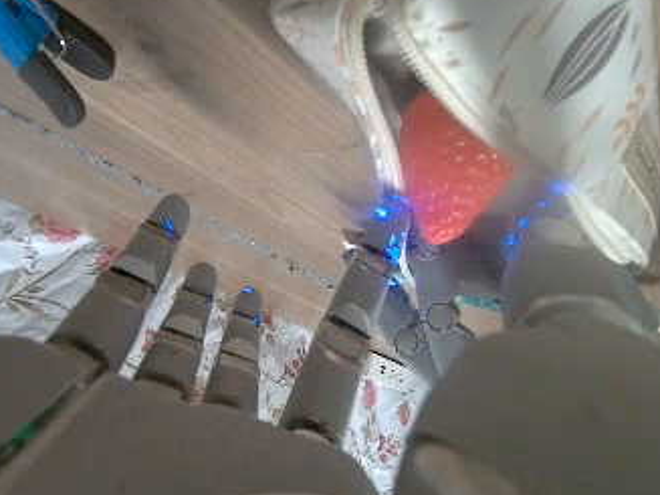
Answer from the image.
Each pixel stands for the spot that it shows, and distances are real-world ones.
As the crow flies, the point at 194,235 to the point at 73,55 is 24.1 centimeters.
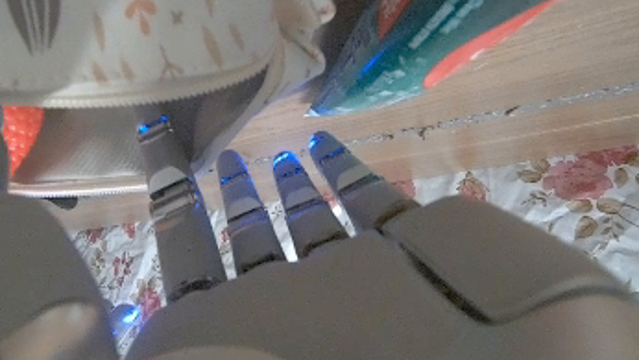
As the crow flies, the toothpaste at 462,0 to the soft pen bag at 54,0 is 8.3 centimeters.
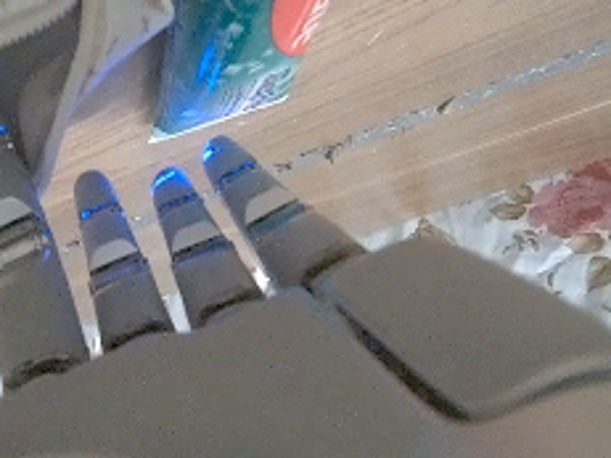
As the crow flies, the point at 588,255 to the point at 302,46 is 42.9 centimeters.
